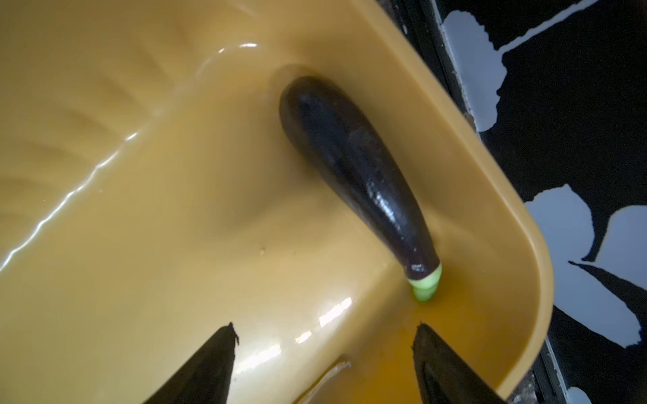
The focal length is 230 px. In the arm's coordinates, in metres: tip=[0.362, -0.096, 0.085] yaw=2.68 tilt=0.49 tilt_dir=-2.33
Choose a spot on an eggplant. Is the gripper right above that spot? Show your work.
Eggplant: pixel (329, 129)
Where the gripper would land: (307, 283)
Gap right in the image ≈ 0.007 m
Gap up in the image ≈ 0.089 m
Image right, in the arm's axes = (cos(yaw), sin(yaw)) = (cos(2.68), sin(2.68)) = (-0.895, 0.445)
Image up, in the arm's axes = (-sin(yaw), cos(yaw)) = (-0.445, -0.895)
Move = gap right × image right + gap up × image up = 0.007 × (-0.895, 0.445) + 0.089 × (-0.445, -0.895) = (-0.046, -0.077) m
Goal = tip + move = (0.362, -0.096) + (-0.046, -0.077) = (0.316, -0.173) m
Distance to move = √((-0.046)² + (-0.077)²) = 0.090 m
Lined up (within 0.02 m)? 0.090 ≥ 0.02, so no
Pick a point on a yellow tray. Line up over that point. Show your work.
Yellow tray: pixel (174, 228)
Where the gripper would land: (307, 283)
Gap right in the image ≈ -0.085 m
Gap up in the image ≈ 0.038 m
Image right, in the arm's axes = (cos(yaw), sin(yaw)) = (cos(2.68), sin(2.68)) = (-0.895, 0.445)
Image up, in the arm's axes = (-sin(yaw), cos(yaw)) = (-0.445, -0.895)
Move = gap right × image right + gap up × image up = -0.085 × (-0.895, 0.445) + 0.038 × (-0.445, -0.895) = (0.059, -0.072) m
Goal = tip + move = (0.362, -0.096) + (0.059, -0.072) = (0.421, -0.168) m
Distance to move = √(0.059² + (-0.072)²) = 0.093 m
Lined up to begin with (within 0.02 m)? 0.093 ≥ 0.02, so no
